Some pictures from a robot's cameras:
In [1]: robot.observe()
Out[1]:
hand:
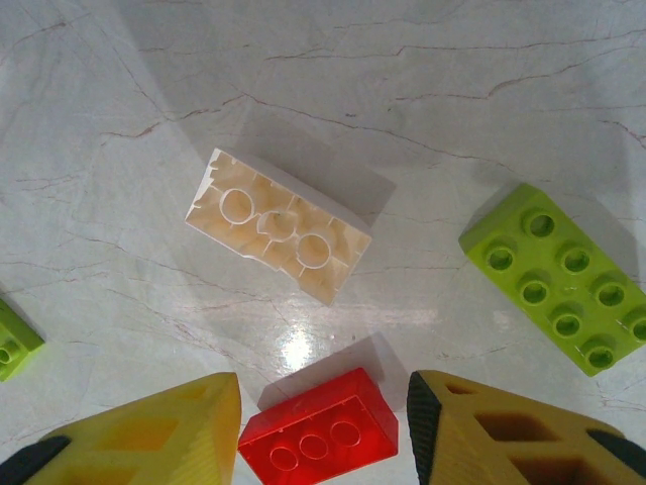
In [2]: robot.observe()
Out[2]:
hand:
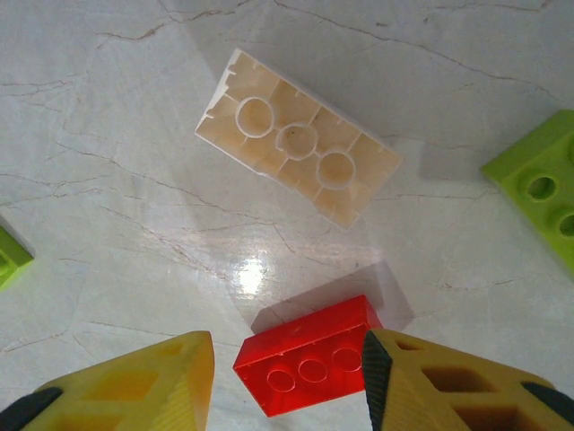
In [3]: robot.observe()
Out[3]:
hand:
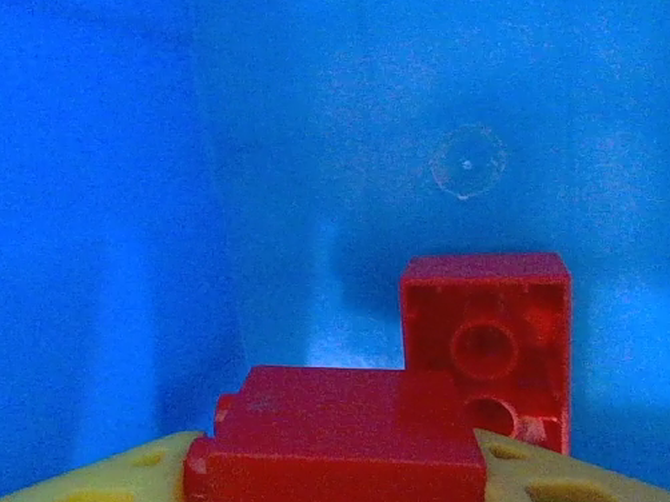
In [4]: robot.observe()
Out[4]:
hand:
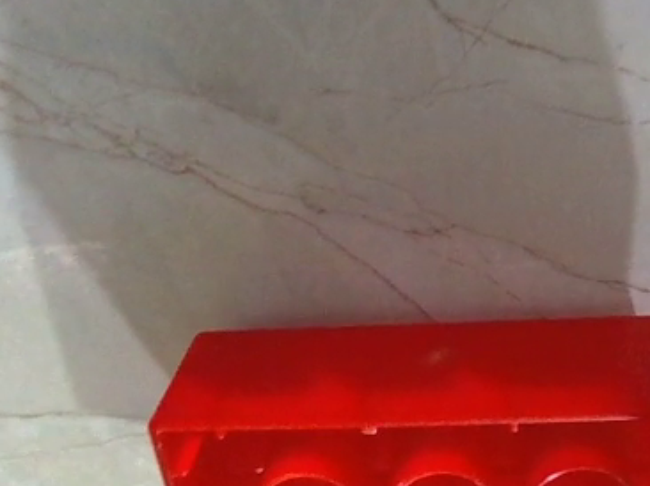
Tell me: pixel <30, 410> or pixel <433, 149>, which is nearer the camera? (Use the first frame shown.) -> Pixel <433, 149>
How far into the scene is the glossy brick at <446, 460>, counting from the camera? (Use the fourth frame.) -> ~7.8 centimetres
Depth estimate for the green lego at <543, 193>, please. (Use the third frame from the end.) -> ~11.0 centimetres
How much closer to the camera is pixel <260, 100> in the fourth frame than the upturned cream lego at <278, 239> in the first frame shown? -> 6.5 centimetres
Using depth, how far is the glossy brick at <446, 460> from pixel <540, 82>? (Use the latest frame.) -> ~4.5 centimetres
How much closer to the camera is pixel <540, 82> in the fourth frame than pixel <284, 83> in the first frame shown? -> 7.1 centimetres
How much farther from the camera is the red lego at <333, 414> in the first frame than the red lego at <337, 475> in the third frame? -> 9.1 centimetres
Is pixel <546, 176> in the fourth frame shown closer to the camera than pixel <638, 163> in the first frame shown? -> Yes
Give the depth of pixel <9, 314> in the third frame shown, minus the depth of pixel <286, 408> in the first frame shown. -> -10.3 centimetres
